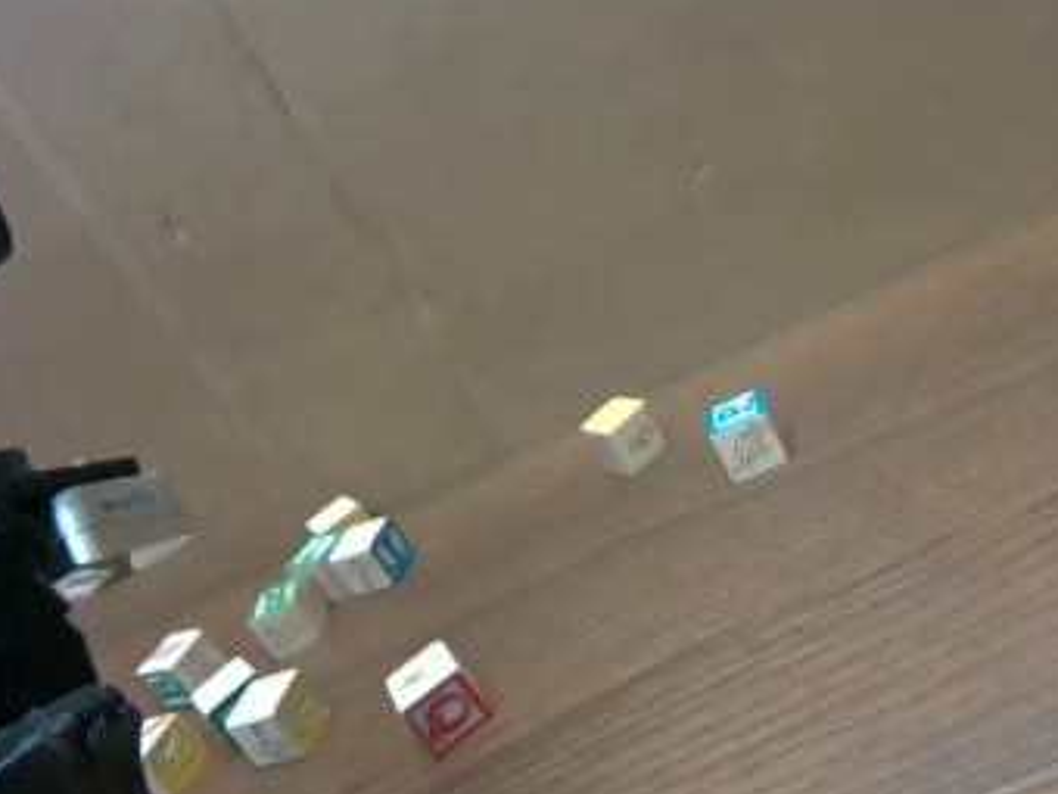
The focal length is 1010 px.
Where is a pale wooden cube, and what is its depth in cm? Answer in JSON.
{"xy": [281, 714], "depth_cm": 46.8}
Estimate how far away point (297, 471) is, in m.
0.67
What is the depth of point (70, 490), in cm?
28.3
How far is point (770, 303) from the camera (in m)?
0.63
